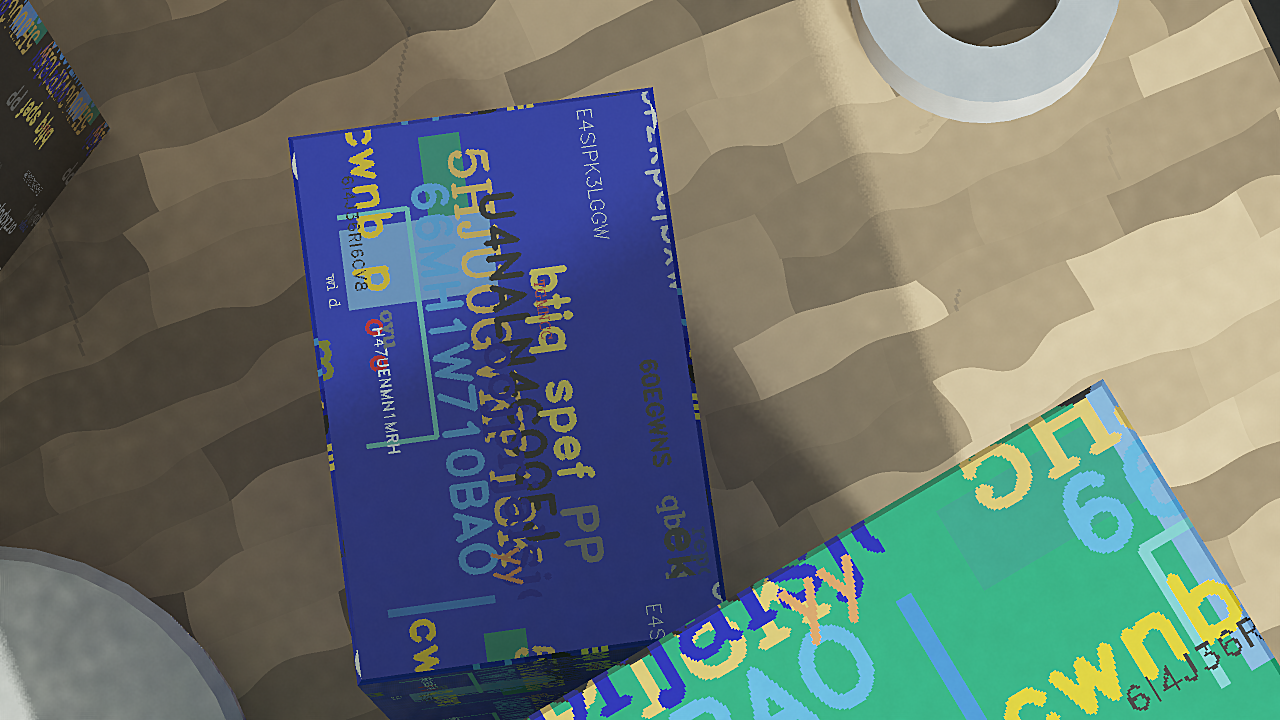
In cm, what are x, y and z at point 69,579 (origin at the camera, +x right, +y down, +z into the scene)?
(-11.6, 4.5, 79.7)

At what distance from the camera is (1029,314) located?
2.684 ft

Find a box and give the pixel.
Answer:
[505, 400]

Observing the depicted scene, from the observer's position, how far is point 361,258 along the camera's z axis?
2.101ft

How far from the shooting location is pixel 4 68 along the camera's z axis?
73.6 centimetres

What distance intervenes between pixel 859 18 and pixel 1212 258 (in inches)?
3.51

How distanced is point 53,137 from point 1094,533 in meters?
0.340

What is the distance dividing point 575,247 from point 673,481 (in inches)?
1.64

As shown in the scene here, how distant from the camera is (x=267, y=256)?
0.822m

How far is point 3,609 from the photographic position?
31.34 inches

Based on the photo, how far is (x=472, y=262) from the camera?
64.0 cm

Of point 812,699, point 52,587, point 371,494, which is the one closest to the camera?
point 812,699

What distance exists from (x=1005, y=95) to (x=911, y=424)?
2.79 inches

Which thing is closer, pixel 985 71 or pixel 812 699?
pixel 812 699

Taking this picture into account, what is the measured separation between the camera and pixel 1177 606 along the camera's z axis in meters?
0.510

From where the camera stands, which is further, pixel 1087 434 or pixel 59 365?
pixel 59 365

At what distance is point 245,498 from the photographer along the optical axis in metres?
0.813

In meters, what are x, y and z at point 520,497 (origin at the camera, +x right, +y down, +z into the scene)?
(-0.019, 0.022, 0.634)
